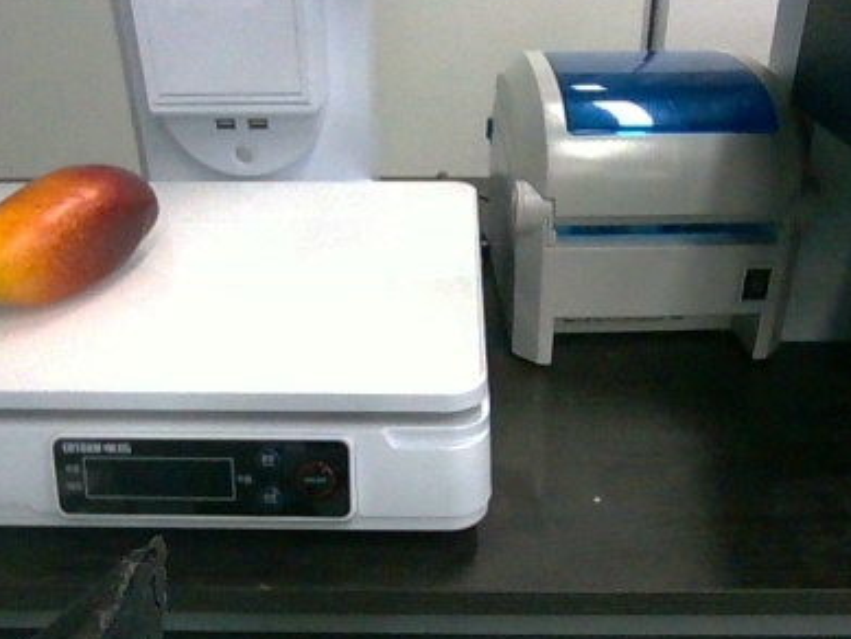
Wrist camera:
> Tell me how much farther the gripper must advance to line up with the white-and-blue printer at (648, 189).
The forward distance from the fingertips along the gripper's pointing direction to the white-and-blue printer at (648, 189) is 0.424 metres.
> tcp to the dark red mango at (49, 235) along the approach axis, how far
Along where the gripper points, the separation between its tips and the dark red mango at (49, 235) is 0.326 metres.
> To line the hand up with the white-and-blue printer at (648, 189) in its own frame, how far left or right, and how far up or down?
In the gripper frame, pointing the fingers straight at the white-and-blue printer at (648, 189) calls for a shift of 0.109 metres to the right and 0.094 metres down.
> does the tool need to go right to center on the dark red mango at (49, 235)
no
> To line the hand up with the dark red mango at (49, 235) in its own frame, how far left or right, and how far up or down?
Aligning the claw with the dark red mango at (49, 235) in the gripper's own frame takes 0.200 metres to the left and 0.086 metres down.
